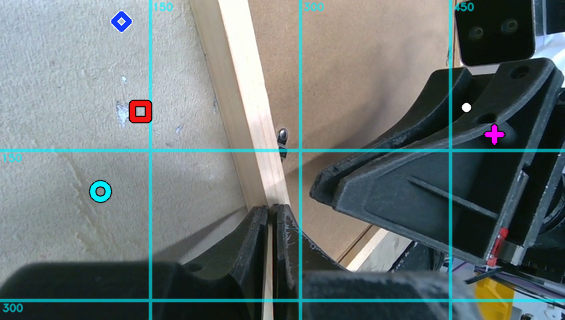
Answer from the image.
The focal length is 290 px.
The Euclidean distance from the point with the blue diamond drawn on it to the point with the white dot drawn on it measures 0.17 metres.
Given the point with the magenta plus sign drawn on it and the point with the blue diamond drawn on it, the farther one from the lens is the point with the magenta plus sign drawn on it.
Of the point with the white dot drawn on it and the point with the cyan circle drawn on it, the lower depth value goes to the point with the cyan circle drawn on it.
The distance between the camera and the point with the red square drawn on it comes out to 0.11 metres.
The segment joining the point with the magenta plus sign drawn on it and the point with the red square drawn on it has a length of 0.16 metres.
